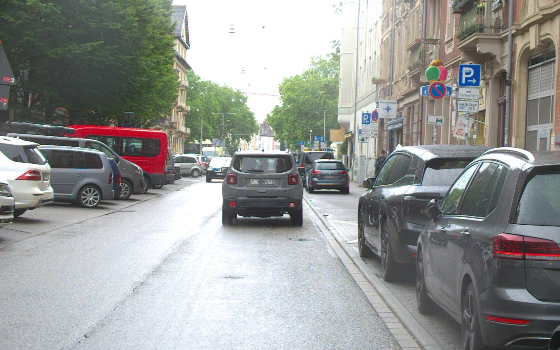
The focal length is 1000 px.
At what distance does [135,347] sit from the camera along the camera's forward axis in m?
8.11

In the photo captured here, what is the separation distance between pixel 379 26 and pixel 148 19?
19.7m

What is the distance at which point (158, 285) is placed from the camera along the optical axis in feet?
37.9

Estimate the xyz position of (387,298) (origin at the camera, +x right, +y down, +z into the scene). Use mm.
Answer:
(1190, 1371, 10847)

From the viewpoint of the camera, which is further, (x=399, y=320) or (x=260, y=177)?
(x=260, y=177)

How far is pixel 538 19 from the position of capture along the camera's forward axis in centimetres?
2098

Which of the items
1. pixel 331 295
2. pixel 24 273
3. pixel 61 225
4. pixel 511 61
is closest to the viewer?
pixel 331 295

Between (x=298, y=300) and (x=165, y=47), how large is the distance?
1586 inches

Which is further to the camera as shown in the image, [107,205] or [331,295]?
[107,205]

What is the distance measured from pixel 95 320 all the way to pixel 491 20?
19426mm

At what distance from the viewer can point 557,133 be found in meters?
20.7

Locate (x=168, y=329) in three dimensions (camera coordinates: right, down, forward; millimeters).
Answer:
(-977, 1390, 8875)

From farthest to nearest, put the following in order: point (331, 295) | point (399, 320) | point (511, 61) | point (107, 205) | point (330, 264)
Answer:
point (107, 205) > point (511, 61) > point (330, 264) > point (331, 295) > point (399, 320)

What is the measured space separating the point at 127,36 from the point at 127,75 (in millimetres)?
2903

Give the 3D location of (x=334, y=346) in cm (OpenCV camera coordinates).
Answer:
(46, 141, 811)

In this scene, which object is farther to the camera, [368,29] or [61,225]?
[368,29]

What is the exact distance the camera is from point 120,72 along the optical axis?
150ft

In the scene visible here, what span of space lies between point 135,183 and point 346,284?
21.7 metres

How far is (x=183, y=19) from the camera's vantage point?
5517 cm

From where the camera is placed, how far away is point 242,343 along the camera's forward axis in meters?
8.20

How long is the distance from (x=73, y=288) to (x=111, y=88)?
36275 mm

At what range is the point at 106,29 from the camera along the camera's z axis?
1637 inches

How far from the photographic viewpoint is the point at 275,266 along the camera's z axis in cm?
1376
